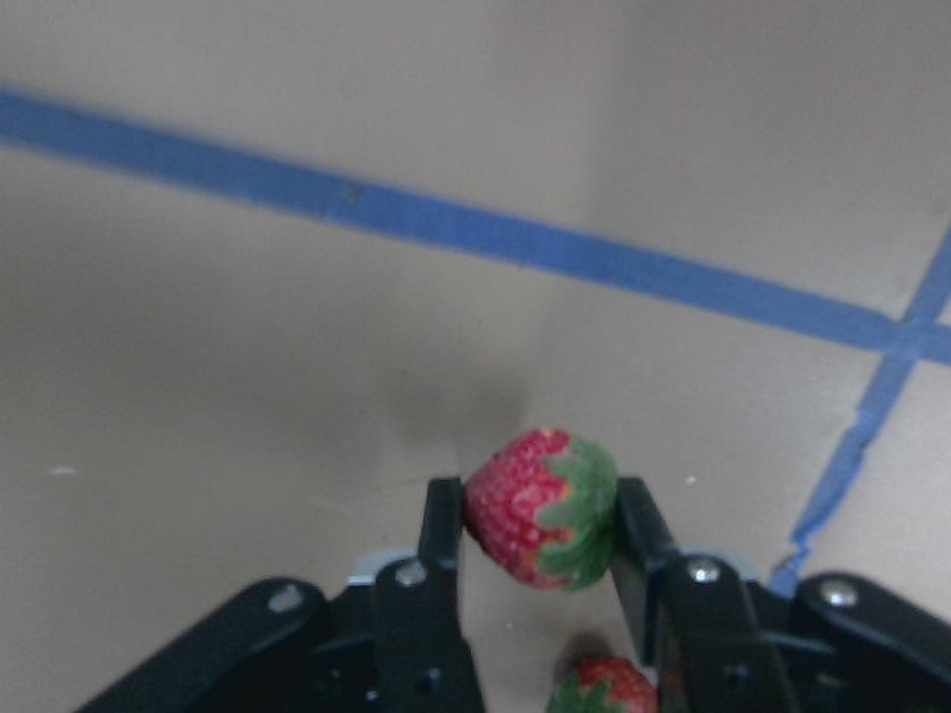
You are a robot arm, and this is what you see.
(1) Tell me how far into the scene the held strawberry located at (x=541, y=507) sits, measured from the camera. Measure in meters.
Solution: 0.13 meters
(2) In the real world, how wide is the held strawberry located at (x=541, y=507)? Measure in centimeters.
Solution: 3 centimeters
